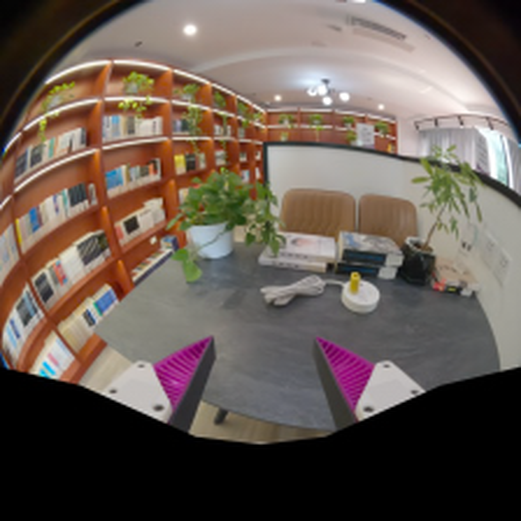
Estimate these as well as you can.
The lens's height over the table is 33.9 cm.
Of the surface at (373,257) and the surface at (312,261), the surface at (312,261) is lower.
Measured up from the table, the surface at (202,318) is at 0.0 cm.
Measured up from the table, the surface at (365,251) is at 8.4 cm.
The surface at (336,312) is 0.0 cm above the table.
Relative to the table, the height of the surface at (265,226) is 10.6 cm.
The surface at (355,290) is 4.3 cm above the table.
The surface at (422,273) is 4.5 cm above the table.
